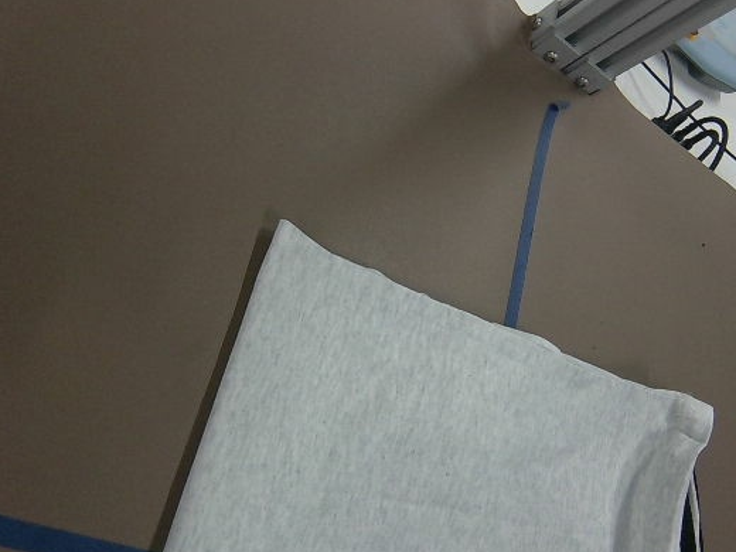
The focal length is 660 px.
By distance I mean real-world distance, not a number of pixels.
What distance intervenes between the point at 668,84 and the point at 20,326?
714mm

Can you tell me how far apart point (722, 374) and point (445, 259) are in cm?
26.6

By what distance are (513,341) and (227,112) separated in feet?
0.655

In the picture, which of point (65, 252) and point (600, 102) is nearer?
point (65, 252)

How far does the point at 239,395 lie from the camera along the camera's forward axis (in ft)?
0.937

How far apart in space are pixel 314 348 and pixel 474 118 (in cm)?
18.9

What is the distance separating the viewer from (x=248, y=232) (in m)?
0.310

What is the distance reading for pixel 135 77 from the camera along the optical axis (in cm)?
30.1

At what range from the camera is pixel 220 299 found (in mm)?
295

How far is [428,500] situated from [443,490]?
0.036ft

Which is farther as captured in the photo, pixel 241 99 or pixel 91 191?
pixel 241 99

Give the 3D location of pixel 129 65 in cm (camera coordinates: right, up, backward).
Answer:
(-10.6, 9.4, -30.1)

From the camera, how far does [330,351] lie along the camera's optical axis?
314 millimetres

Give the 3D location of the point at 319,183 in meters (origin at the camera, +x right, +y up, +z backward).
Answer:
(-0.025, 0.047, -0.337)

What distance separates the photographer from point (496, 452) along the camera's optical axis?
13.92 inches

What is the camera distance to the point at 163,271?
285mm

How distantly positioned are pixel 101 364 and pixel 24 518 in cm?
6.0

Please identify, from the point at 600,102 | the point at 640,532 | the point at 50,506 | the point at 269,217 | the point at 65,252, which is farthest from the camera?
the point at 600,102

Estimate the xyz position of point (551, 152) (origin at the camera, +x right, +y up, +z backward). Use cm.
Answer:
(12.3, 8.3, -44.0)

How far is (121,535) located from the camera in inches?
9.85

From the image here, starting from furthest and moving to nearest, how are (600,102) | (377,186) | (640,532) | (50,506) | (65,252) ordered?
1. (600,102)
2. (640,532)
3. (377,186)
4. (65,252)
5. (50,506)

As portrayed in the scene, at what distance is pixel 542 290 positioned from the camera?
404mm

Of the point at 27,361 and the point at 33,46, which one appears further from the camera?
the point at 33,46
